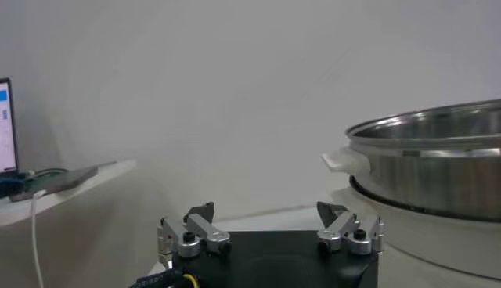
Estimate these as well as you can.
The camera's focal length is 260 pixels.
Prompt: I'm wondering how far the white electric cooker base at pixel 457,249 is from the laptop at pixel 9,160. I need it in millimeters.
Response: ~862 millimeters

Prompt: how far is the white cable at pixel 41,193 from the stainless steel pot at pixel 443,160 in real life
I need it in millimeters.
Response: The distance is about 469 millimeters.

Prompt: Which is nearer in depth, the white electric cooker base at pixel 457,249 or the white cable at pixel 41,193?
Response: The nearer one is the white electric cooker base.

